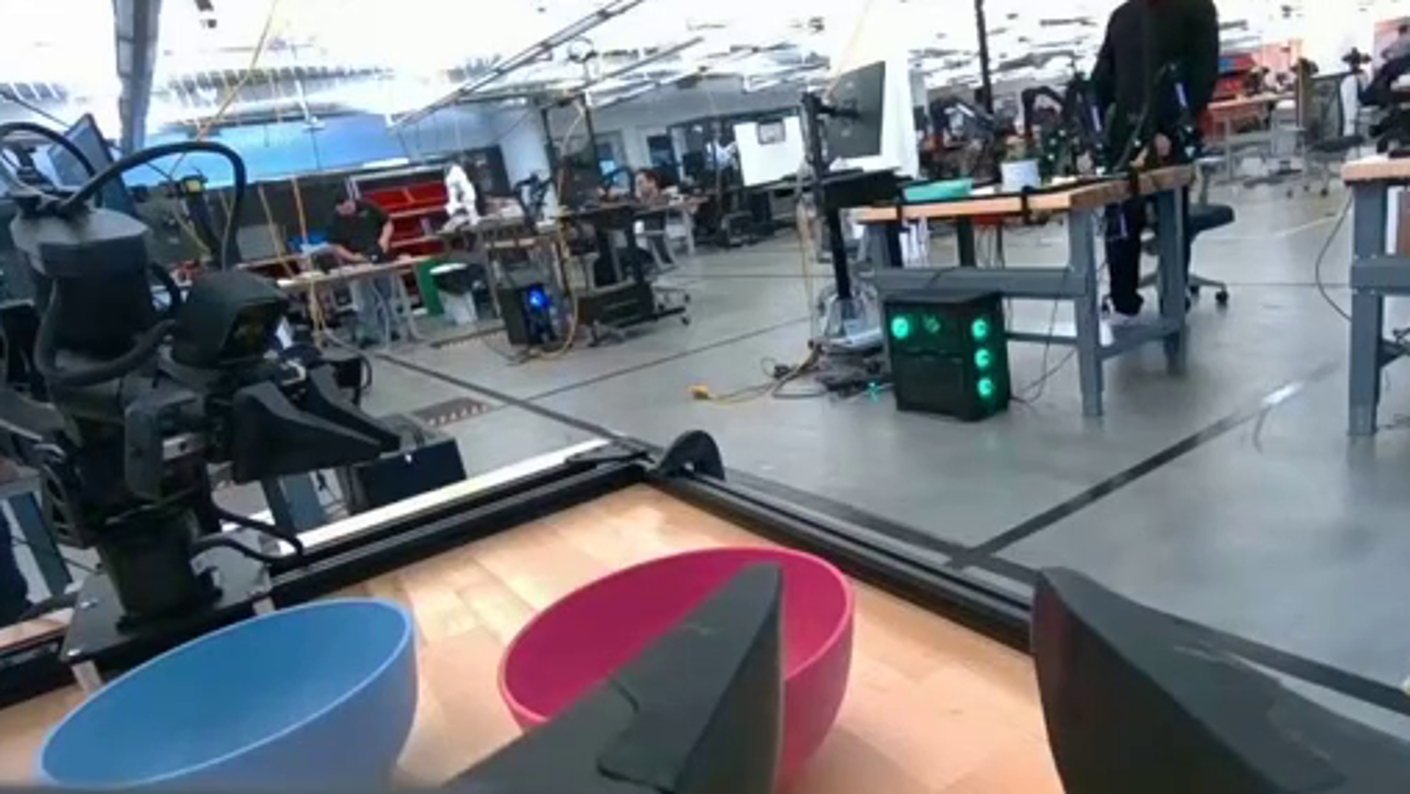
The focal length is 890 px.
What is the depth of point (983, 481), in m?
3.028
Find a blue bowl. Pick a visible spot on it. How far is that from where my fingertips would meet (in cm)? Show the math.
Where the fingertips would meet: pixel (901, 616), depth ≈ 10.9 cm
Blue bowl: pixel (273, 673), depth ≈ 46.6 cm
Ahead = object depth - fingertip depth = 46.6 - 10.9 = 35.7 cm
Right of the fingertips ≈ -29.7 cm
Down from the fingertips ≈ 9.2 cm
Total distance = sqrt(ahead^2 + right^2 + down^2) = sqrt(35.7^2 + (-29.7)^2 + 9.2^2) = 47.3 cm
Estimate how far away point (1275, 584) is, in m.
2.119
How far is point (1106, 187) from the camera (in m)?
3.039
